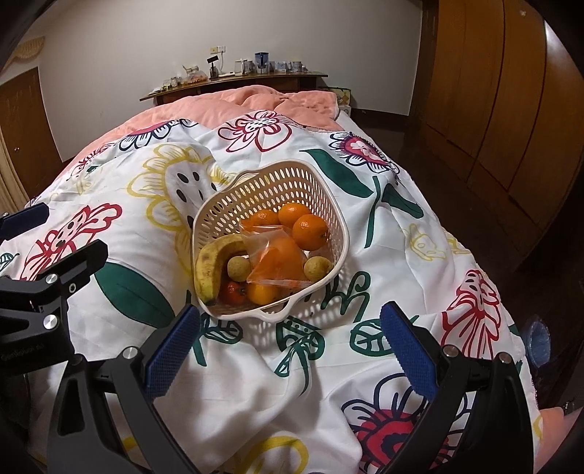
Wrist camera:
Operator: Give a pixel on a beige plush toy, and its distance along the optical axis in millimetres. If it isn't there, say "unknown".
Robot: unknown
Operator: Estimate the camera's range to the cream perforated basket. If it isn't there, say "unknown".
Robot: Approximately 277 millimeters
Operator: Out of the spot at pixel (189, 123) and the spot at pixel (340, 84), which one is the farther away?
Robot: The spot at pixel (340, 84)
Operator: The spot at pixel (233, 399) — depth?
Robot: Approximately 125 millimeters
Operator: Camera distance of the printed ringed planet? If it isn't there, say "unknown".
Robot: unknown
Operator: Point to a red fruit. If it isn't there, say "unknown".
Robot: (234, 294)
